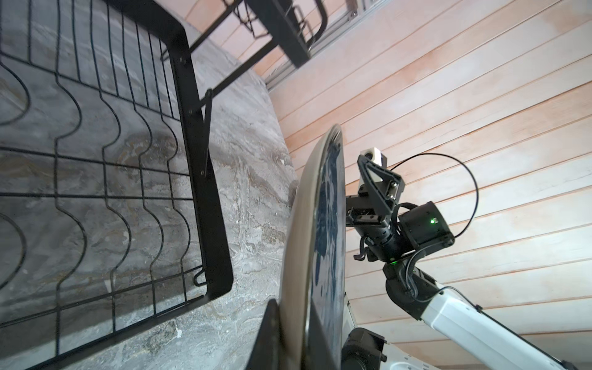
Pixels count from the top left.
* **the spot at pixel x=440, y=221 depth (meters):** 0.33
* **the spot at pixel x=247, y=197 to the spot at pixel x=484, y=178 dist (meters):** 0.62
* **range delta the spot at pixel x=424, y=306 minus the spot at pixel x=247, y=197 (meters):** -0.12
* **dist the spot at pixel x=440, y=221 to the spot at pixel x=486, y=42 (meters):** 0.53
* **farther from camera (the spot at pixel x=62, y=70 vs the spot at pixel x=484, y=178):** spot at pixel x=484, y=178
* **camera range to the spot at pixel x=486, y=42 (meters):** 0.54
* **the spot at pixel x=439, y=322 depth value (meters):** 0.32
